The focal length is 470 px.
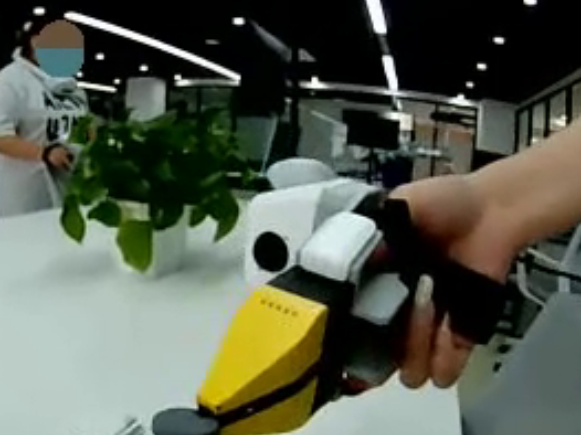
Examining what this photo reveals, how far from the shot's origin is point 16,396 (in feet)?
1.130

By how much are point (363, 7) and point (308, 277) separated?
5.209 m

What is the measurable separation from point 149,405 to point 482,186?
32.5 centimetres

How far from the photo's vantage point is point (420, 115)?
589.7 centimetres

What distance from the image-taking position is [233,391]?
0.119 metres

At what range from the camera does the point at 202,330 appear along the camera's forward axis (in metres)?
0.571

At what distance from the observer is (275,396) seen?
0.137 meters

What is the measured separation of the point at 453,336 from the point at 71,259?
0.797 meters

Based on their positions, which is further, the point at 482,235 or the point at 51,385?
the point at 51,385

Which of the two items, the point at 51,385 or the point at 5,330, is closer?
the point at 51,385

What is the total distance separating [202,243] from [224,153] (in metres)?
0.348

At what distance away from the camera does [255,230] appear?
261 millimetres

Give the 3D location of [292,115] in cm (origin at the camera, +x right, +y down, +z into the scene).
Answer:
(2.5, -45.6, 209.1)

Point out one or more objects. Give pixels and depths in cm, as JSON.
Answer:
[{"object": "rubber stopper", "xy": [180, 433], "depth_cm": 10.6}]

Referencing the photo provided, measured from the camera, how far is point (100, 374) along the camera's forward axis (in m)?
0.417

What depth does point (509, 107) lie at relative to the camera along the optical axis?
219.94 inches

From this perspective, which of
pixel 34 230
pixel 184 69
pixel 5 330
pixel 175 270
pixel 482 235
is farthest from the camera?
pixel 184 69

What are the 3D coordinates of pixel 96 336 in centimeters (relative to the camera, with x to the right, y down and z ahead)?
(-22.6, 13.9, 50.1)
